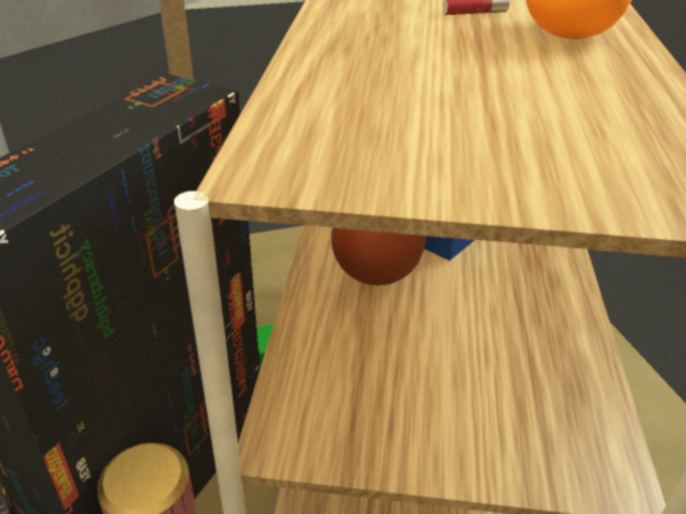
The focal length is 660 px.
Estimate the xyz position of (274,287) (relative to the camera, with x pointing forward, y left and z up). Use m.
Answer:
(0.745, 0.077, -0.035)

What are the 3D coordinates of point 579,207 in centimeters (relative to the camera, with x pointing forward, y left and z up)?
(24.6, -8.9, 1.9)

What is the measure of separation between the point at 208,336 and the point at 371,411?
139 millimetres

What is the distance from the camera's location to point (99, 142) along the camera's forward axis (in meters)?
0.354

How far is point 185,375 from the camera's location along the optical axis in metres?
0.459

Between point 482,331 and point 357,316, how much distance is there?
8.5cm

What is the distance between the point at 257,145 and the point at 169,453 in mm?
222

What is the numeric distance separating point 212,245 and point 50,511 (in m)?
0.246

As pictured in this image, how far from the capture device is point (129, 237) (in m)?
0.362

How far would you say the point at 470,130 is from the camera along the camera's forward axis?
296mm

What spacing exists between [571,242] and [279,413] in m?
0.209

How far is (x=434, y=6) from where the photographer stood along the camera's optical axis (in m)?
0.447

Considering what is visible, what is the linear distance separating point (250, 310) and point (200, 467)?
0.132 meters

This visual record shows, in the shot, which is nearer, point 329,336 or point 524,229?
point 524,229

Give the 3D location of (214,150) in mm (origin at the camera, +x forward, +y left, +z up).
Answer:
(411, 80, 67)

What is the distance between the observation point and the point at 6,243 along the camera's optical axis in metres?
0.290

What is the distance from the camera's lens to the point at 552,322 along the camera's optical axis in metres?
0.445

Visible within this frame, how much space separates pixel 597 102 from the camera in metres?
0.324

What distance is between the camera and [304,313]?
1.470 feet
